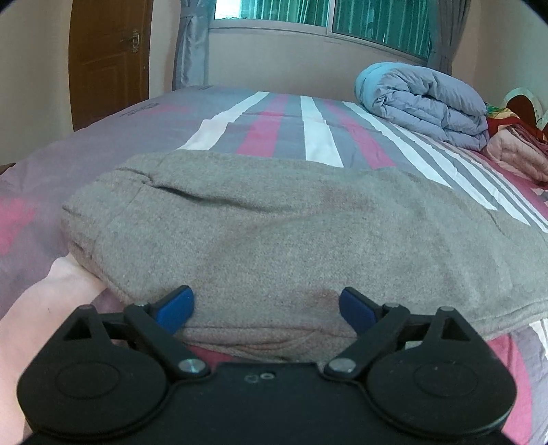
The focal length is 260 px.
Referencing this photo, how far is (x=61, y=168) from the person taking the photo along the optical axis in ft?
0.873

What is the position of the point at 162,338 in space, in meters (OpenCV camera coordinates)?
(-0.034, 0.034, 0.072)

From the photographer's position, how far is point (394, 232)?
0.184 meters

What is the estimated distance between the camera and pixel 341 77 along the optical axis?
1354 mm

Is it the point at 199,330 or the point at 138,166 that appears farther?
the point at 138,166

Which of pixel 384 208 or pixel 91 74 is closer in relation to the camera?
pixel 384 208

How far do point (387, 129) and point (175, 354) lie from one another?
725 mm

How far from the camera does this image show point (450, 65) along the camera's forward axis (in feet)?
3.724

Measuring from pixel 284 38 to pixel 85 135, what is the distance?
138.2cm

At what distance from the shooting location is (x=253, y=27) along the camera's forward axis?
118.4 centimetres

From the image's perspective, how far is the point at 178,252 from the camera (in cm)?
14.8

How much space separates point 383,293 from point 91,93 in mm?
1994

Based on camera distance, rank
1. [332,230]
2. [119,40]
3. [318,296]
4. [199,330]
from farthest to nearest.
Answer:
[119,40]
[332,230]
[318,296]
[199,330]

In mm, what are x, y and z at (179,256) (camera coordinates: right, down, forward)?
(-54, 14, 146)

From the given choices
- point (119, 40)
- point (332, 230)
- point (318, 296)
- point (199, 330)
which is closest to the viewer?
point (199, 330)

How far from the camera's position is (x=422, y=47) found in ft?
3.992

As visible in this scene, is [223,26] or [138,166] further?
[223,26]

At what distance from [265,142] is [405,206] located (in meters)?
0.235

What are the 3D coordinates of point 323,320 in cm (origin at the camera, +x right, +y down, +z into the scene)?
(2.8, 4.5, 12.5)

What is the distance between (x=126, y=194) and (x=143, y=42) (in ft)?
5.359

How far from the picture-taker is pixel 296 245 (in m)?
0.162

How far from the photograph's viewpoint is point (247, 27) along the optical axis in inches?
46.59

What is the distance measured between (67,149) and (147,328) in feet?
1.469
